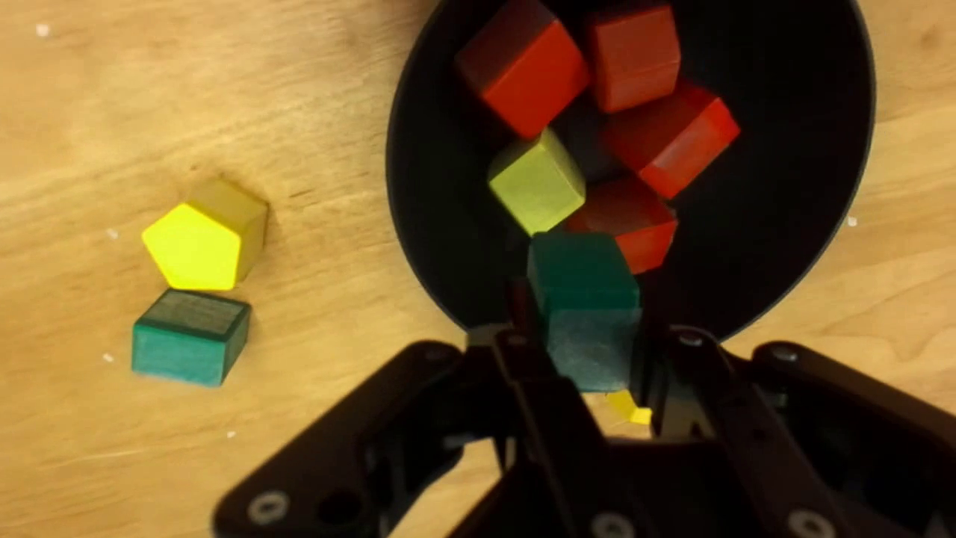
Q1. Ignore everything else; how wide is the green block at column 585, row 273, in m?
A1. 0.026 meters

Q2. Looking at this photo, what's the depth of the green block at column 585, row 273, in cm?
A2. 15.1 centimeters

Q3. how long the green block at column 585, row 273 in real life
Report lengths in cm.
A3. 4.9 centimeters

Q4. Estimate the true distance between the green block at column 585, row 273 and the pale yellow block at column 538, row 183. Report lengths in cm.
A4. 8.5 centimeters

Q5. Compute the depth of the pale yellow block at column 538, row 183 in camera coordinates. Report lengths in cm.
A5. 22.7 centimeters

